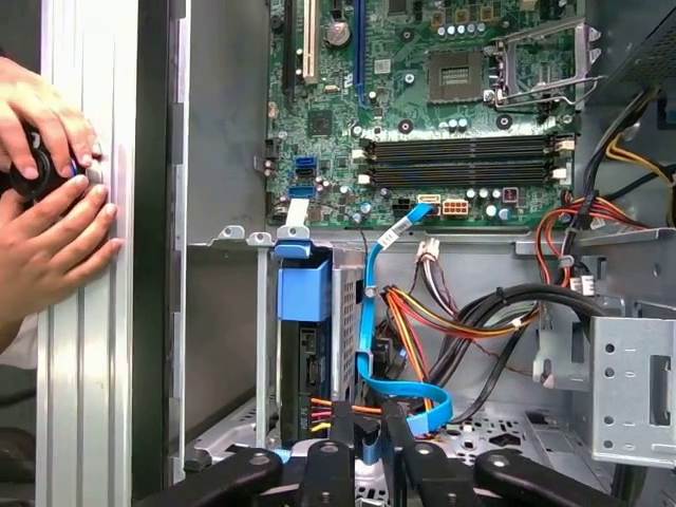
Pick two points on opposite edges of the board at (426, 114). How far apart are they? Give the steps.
Real size ≈ 24.1 cm
Opposite edges: (268, 114), (575, 114)
Size in pixels = 575 - 268 = 307 px
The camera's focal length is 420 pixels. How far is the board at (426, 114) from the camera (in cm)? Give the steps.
Distance = focal length · real size / size in pixels = 420 · 24.1 / 307 = 33.0 cm
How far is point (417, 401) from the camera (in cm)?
27.8
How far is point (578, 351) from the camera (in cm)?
26.7
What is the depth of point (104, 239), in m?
0.426
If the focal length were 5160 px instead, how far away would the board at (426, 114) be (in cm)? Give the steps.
Distance = focal length · real size / size in pixels = 5160 · 24.1 / 307 = 405.1 cm
